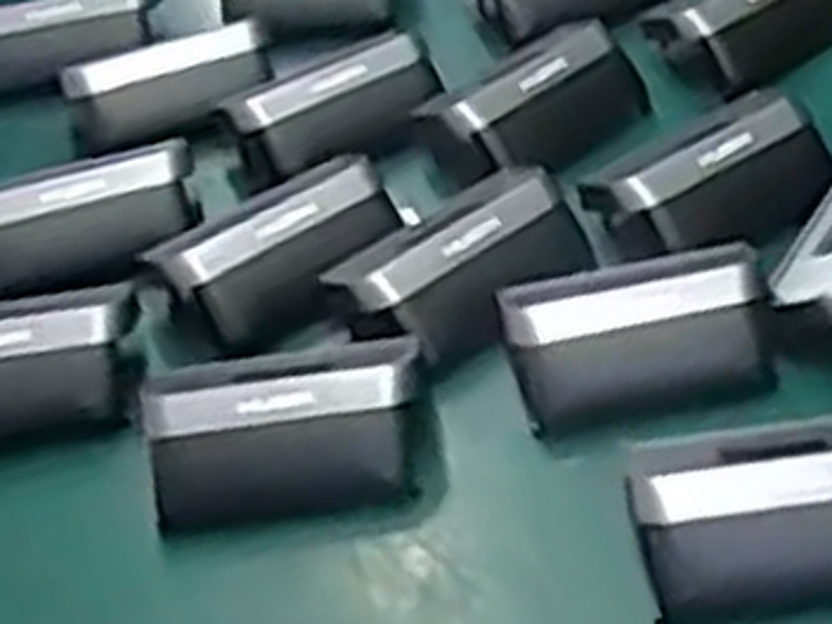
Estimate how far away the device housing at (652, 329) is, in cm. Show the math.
Endpoints: (509, 363), (766, 308)
Actual span ~ 7.2 cm
Span in the image = sqrt((766 - 509)**2 + (363 - 308)**2) = 263 px
Focal length ~ 1690 px
Distance from the camera = focal length * actual span / span in the image = 1690 * 7.2 / 263 = 46.3 cm
